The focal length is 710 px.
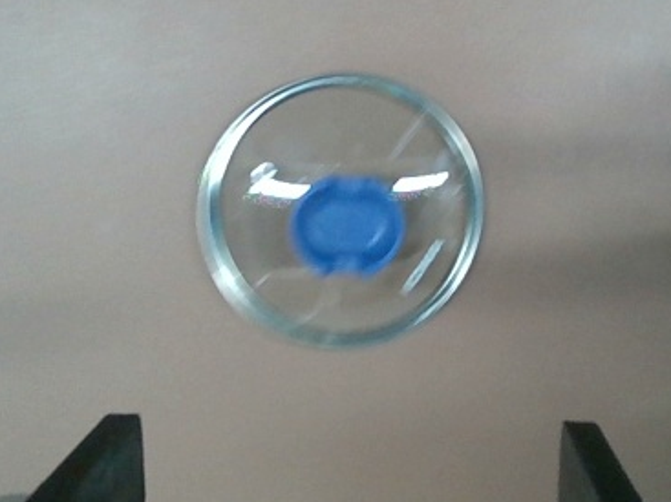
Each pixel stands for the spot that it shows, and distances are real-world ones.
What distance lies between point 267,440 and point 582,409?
21.0cm

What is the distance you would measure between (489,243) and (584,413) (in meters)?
0.135

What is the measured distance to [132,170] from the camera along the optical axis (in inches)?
17.36

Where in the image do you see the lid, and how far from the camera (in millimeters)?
(342, 210), 400 millimeters

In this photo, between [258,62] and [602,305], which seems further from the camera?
[602,305]

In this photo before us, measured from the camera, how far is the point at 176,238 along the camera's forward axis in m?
0.450

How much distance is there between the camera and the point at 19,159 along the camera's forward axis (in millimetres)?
439

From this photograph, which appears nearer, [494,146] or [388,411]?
[494,146]

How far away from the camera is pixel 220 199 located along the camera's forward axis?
0.445m

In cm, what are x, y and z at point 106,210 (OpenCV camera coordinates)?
(-13.9, -2.5, 44.6)

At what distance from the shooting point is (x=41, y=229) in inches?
17.63

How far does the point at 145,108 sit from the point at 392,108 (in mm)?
150

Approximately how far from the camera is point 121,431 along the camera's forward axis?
0.487ft

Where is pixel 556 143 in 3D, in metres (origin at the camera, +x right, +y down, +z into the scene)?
(0.141, -0.069, 0.438)

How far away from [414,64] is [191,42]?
136 mm

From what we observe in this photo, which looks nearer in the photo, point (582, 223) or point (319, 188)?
point (319, 188)

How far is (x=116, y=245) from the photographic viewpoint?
0.450 meters

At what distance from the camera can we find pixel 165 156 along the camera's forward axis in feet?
1.442
